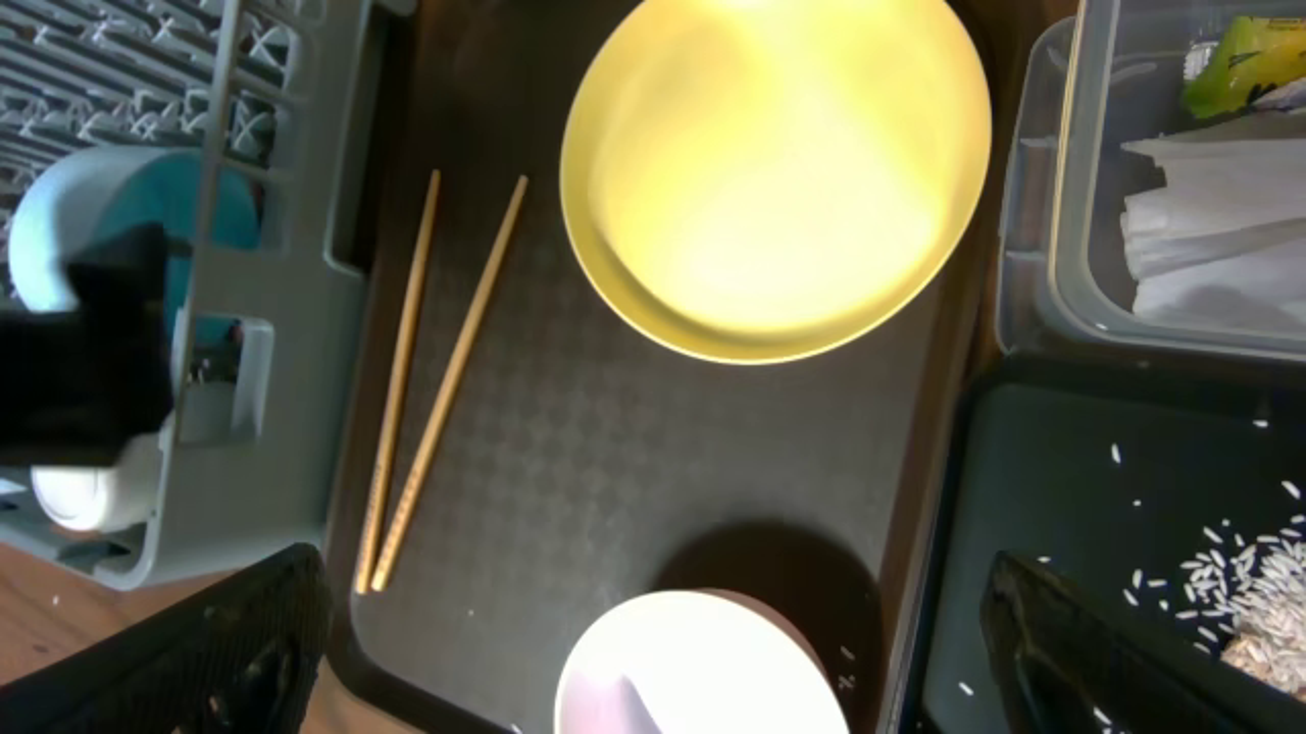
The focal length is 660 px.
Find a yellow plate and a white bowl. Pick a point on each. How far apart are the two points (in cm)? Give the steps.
Yellow plate: at (778, 139), depth ≈ 30.0 cm
White bowl: at (690, 663), depth ≈ 29.8 cm
Difference across the image ≈ 24.0 cm
Depth difference = 30.0 − 29.8 = 0.2 cm
Total distance = √(difference across the image² + depth difference²) = √(24.0² + 0.2²) = 24.0 cm
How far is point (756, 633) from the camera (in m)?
0.263
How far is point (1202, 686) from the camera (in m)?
0.064
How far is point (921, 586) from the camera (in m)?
0.268
